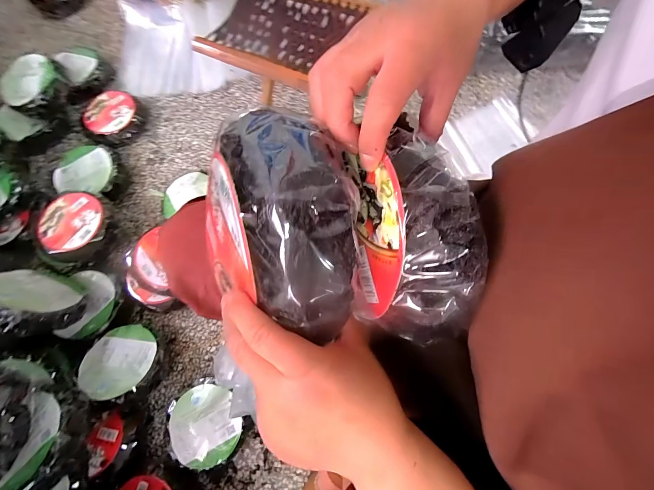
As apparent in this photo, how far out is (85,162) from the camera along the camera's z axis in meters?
0.842

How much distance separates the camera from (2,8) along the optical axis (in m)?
1.114

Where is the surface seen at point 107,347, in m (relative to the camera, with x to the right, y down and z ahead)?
(-0.484, 0.225, 0.668)

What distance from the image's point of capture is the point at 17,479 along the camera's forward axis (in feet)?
1.604

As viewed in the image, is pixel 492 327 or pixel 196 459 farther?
pixel 196 459

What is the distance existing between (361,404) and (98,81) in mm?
1212

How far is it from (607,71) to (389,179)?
0.140m

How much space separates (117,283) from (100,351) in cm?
16.7

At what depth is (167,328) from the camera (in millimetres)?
752

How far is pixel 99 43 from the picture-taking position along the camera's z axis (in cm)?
105.5

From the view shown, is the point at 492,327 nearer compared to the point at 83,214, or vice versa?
the point at 492,327

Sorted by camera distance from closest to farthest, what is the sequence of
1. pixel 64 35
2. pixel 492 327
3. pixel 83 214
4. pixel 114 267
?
pixel 492 327 < pixel 83 214 < pixel 114 267 < pixel 64 35

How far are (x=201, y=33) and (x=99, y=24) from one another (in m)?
0.364

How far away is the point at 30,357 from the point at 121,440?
252mm

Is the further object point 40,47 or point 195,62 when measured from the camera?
point 40,47

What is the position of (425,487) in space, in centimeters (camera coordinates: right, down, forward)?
(5.8, 14.2, 17.8)

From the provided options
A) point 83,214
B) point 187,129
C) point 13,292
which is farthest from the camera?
point 187,129

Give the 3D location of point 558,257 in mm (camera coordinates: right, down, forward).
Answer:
(121, 7, 159)

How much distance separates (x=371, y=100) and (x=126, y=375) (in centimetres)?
73.2

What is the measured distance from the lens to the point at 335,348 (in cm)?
18.8

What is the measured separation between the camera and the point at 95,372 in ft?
2.087

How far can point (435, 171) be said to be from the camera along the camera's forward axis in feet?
0.584

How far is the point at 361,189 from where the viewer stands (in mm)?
200
